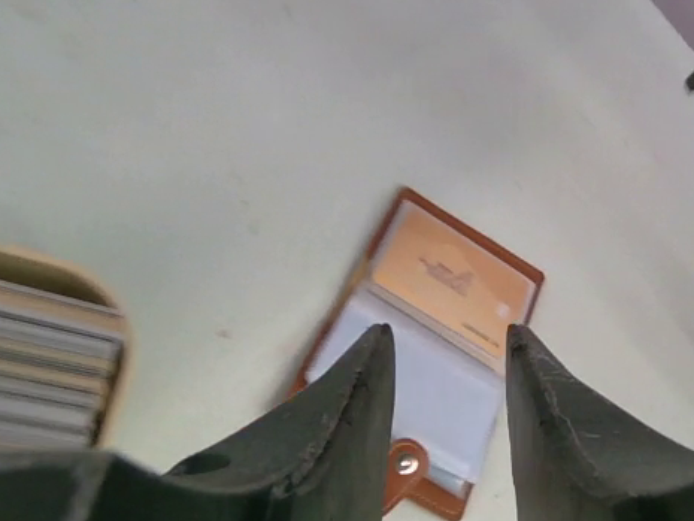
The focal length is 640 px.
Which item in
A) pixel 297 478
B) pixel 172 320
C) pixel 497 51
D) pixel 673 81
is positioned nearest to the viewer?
pixel 297 478

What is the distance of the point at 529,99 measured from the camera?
451 mm

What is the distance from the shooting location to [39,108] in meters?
0.32

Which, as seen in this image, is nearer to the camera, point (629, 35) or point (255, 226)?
point (255, 226)

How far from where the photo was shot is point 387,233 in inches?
13.81

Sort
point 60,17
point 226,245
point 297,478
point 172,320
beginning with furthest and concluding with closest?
point 60,17 → point 226,245 → point 172,320 → point 297,478

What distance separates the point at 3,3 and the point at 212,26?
97 mm

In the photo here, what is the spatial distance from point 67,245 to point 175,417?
8.9 cm

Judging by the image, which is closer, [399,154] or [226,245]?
[226,245]

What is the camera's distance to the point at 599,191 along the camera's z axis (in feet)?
1.44

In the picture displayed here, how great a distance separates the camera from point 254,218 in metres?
0.34

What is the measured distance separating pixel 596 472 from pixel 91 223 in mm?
286

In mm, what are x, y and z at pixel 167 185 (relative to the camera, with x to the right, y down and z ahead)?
(-84, -36, 329)

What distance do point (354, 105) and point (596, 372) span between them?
21.9 cm

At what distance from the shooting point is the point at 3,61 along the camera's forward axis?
1.075 feet

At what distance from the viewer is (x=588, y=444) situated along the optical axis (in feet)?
0.24

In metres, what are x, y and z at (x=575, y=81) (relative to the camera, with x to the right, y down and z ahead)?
(0.178, -0.141, 0.479)

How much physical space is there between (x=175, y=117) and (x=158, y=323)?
4.35 inches

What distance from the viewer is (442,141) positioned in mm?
404

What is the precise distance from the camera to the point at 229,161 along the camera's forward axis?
34.6cm

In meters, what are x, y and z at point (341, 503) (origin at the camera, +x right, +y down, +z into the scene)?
(0.000, 0.030, 0.079)

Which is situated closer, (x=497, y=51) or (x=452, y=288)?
(x=452, y=288)

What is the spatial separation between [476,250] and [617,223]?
0.14 metres
